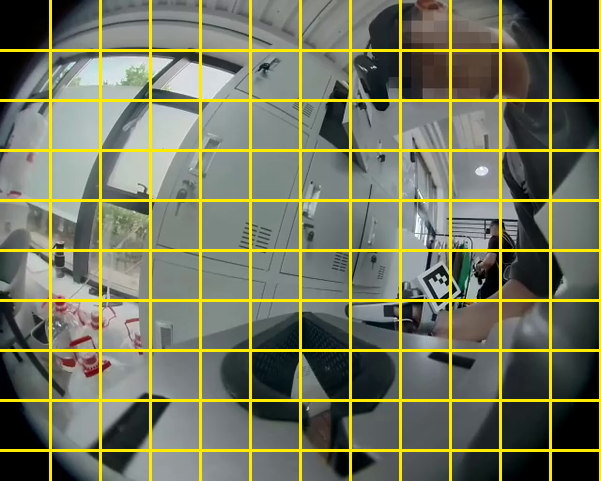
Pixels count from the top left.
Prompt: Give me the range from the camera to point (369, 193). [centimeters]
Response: 53.3 cm

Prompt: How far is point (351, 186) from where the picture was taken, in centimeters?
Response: 47.8 cm

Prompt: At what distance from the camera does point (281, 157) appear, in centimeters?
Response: 34.4 cm

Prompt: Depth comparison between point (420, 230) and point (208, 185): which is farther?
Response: Point (420, 230)

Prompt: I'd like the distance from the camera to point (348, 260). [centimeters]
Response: 48.9 cm

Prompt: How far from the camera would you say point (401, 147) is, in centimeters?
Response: 165.4 cm

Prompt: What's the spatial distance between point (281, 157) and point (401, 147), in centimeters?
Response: 239.2 cm

